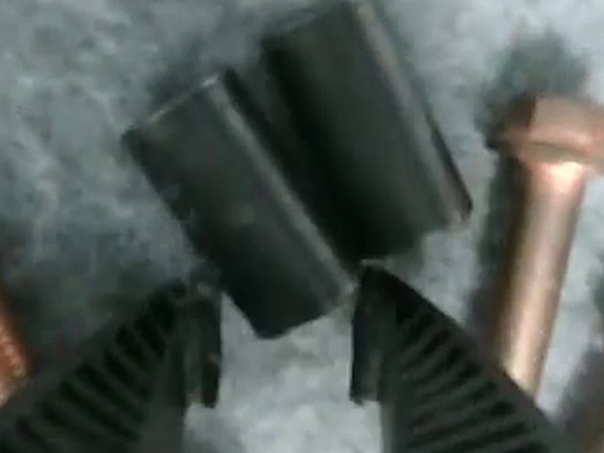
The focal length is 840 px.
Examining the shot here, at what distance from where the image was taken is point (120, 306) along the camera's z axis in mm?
118

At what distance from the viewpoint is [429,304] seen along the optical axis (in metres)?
0.111

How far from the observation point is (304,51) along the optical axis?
0.107 metres

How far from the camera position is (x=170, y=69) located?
0.378 feet

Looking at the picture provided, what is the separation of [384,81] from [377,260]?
29 mm

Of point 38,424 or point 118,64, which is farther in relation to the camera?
point 118,64

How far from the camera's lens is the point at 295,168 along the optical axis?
4.23 inches

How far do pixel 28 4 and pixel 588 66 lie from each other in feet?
0.270

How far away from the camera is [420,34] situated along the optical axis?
0.398 feet

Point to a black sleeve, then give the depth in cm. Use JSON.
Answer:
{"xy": [230, 202], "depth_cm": 10.3}

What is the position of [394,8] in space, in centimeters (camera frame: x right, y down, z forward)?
(1.3, -3.2, 12.0)

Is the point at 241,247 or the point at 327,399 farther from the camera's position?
the point at 327,399

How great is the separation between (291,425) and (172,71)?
0.053 meters

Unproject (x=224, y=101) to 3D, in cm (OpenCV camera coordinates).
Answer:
(-0.9, -1.5, 10.1)

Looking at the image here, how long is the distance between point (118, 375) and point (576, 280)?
71 mm

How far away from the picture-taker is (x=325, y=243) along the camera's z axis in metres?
0.106

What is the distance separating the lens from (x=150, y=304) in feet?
0.356
